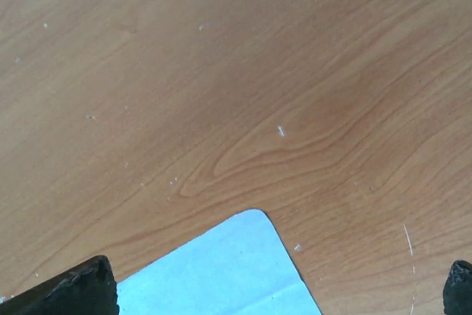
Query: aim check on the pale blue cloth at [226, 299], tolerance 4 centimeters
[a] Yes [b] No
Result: b
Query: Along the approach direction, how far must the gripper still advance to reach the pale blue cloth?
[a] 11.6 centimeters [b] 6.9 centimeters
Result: b
